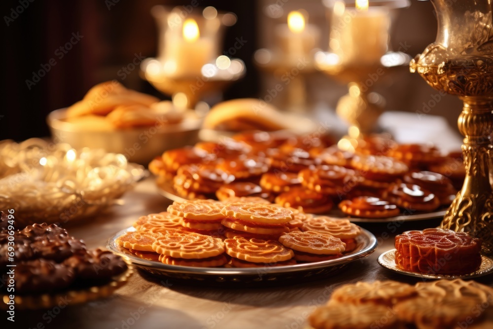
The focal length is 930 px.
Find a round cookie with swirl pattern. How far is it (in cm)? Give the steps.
Position in the image: (188, 245)
Endpoints: (152, 244), (224, 247)
Apparent span = sqrt((224 - 152)^2 + (247 - 244)^2) = 72 px
Real span: about 6.2 cm
Distance from the camera = focal length * real span / apparent span = 930 * 6.2 / 72 = 80.1 cm
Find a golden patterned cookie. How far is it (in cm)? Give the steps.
Position in the image: (373, 293)
Endpoints: (332, 296), (415, 291)
Apparent span = sqrt((415 - 332)^2 + (296 - 291)^2) = 83 px
Real span: about 6.5 cm
Distance from the camera = focal length * real span / apparent span = 930 * 6.5 / 83 = 72.8 cm
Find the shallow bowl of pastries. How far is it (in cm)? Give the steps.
Position in the image: (123, 138)
Endpoints: (51, 132), (197, 139)
Apparent span = sqrt((197 - 51)^2 + (139 - 132)^2) = 146 px
Real span: about 20.3 cm
Distance from the camera = focal length * real span / apparent span = 930 * 20.3 / 146 = 129.3 cm
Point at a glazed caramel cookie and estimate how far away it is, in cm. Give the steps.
Position in the image: (438, 252)
Endpoints: (395, 248), (480, 254)
Apparent span = sqrt((480 - 395)^2 + (254 - 248)^2) = 85 px
Real span: about 7.4 cm
Distance from the camera = focal length * real span / apparent span = 930 * 7.4 / 85 = 81.0 cm
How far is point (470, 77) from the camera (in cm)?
83.2
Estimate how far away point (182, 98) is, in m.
1.541
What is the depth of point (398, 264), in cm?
83.3
